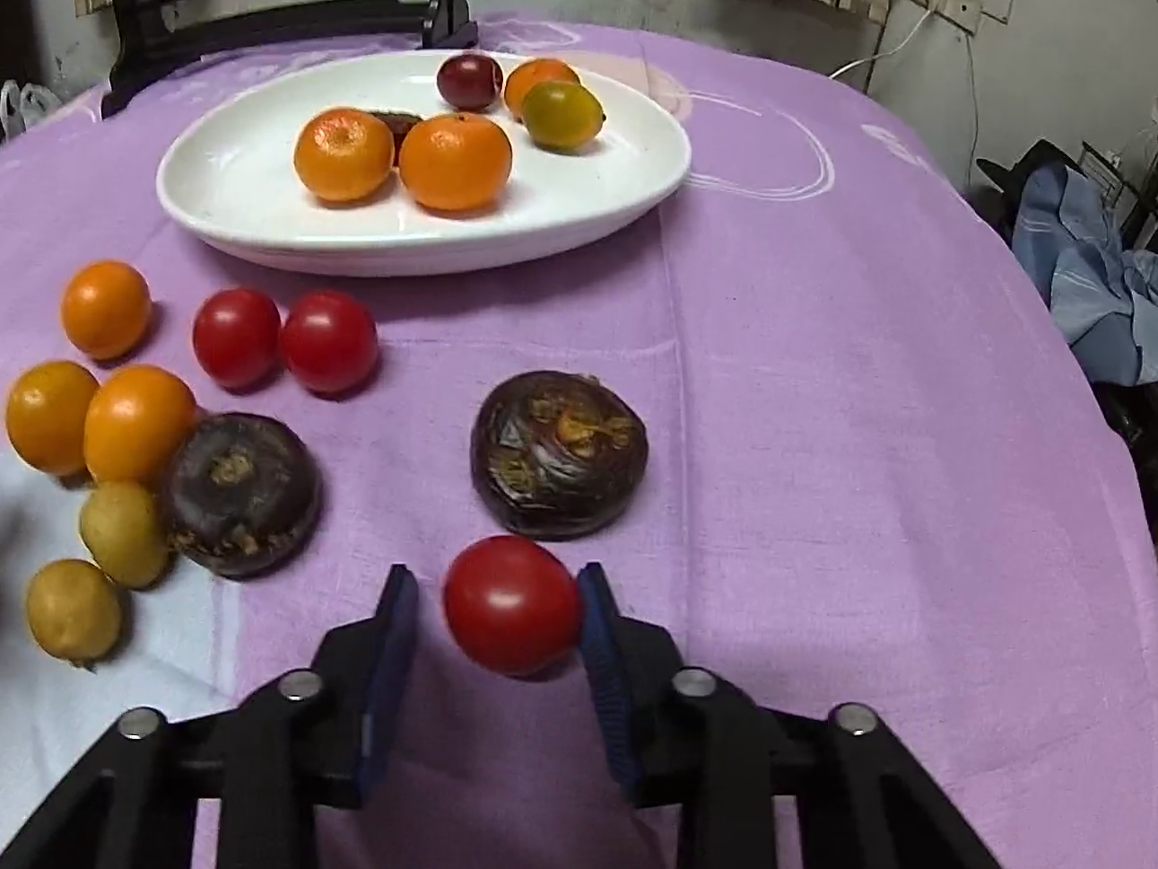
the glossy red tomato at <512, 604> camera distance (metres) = 0.105
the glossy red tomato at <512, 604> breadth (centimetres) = 2.9
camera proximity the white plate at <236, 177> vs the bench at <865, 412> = bench
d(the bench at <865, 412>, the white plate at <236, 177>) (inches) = 11.8
